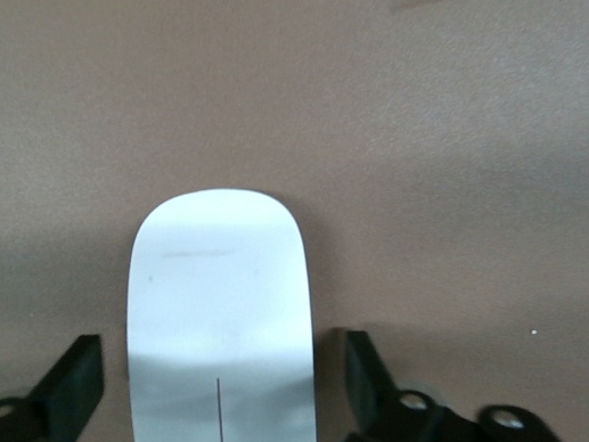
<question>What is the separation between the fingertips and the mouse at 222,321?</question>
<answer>around 2.8 centimetres</answer>
